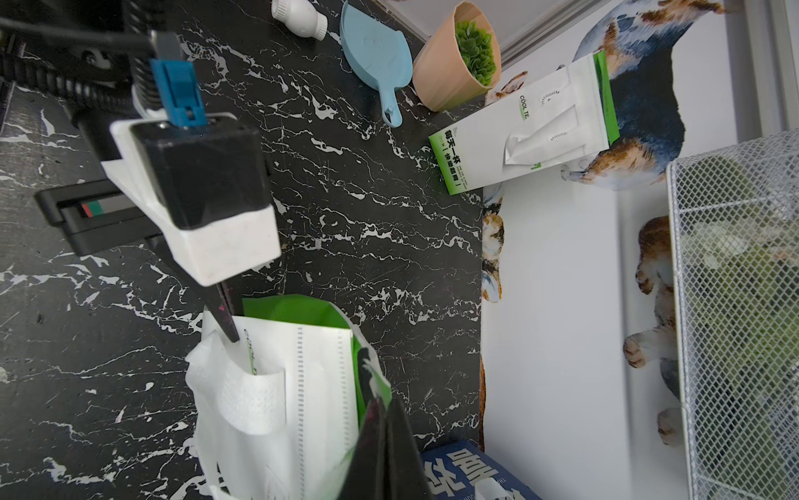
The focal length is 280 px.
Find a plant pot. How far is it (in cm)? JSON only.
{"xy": [445, 84], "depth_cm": 48.9}
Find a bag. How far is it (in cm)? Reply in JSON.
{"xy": [281, 398], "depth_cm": 13.8}
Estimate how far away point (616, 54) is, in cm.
50.7
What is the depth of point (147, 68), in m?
0.09
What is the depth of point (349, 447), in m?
0.12
